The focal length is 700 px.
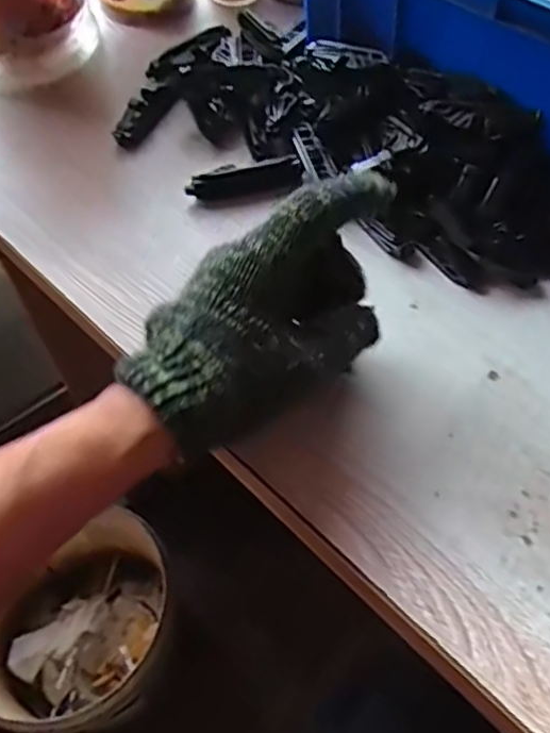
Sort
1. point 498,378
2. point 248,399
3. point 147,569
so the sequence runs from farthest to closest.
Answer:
point 147,569
point 498,378
point 248,399

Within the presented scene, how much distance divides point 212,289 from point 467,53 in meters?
0.27

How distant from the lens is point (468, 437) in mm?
382

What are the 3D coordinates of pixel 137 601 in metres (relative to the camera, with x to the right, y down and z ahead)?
(-0.190, 0.328, 1.001)

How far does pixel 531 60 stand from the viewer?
1.383ft

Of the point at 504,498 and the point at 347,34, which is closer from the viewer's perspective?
the point at 504,498

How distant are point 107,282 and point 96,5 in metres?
0.28

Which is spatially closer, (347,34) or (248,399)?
(248,399)

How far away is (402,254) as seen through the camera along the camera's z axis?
450mm

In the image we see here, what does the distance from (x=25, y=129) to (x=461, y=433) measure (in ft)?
1.43

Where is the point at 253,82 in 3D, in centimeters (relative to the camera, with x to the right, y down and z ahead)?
(-1.6, -21.4, 52.6)

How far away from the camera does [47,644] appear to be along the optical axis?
941mm

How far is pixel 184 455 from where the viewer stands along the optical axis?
1.086 feet

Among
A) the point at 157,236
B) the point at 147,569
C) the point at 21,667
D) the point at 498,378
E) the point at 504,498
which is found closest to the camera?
the point at 504,498

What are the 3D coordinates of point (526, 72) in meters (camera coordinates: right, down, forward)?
(0.158, -0.185, 0.431)

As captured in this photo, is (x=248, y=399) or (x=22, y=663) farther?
(x=22, y=663)

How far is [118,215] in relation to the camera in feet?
1.66

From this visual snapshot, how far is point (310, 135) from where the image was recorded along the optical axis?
50.5cm

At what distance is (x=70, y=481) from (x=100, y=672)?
751mm

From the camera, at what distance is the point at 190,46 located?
22.26 inches

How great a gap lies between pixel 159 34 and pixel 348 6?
0.20m

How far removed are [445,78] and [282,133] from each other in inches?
4.75

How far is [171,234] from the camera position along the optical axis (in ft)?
1.61
